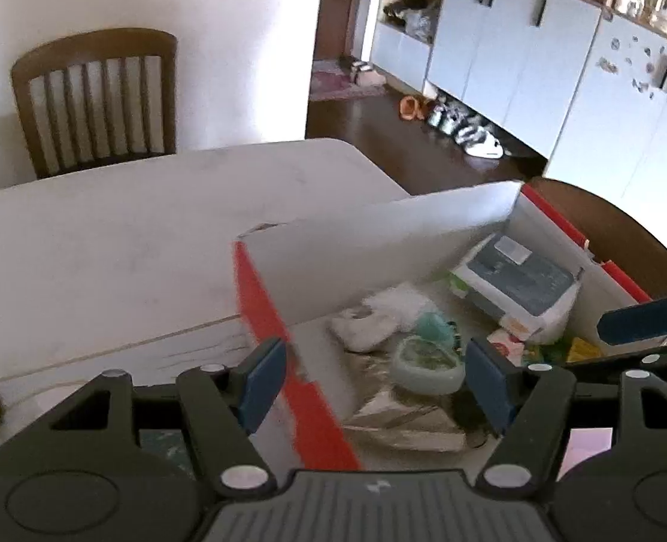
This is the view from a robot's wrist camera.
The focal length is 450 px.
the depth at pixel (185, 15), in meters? Roughly 1.004 meters
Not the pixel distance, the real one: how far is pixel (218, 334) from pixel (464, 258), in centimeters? Roughly 23.5 centimeters
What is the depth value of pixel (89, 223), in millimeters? Roughly 451 millimeters
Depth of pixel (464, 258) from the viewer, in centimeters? Roughly 41.3 centimeters
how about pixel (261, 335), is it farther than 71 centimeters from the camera No
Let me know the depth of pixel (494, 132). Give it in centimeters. Roughly 226.4 centimeters
